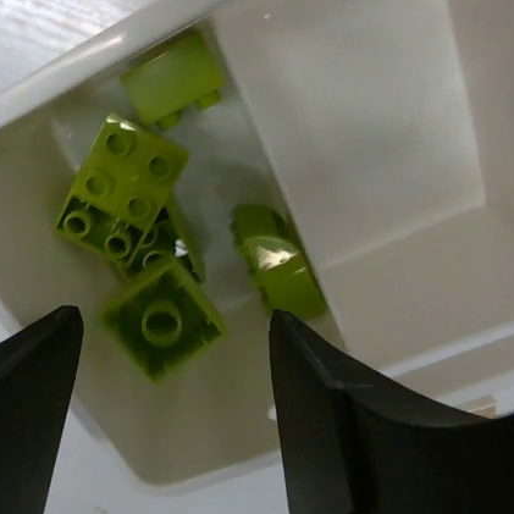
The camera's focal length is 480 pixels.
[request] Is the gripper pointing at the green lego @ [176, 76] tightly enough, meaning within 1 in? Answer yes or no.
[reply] No.
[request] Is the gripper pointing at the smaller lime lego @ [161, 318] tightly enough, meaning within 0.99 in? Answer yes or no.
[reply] Yes.
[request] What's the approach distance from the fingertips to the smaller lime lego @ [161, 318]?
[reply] I'd say 0.4 in.
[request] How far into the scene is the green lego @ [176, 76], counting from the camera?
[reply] Roughly 6.3 in from the viewpoint.
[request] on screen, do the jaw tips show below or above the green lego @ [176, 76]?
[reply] The jaw tips appear below the green lego @ [176, 76] in the image.
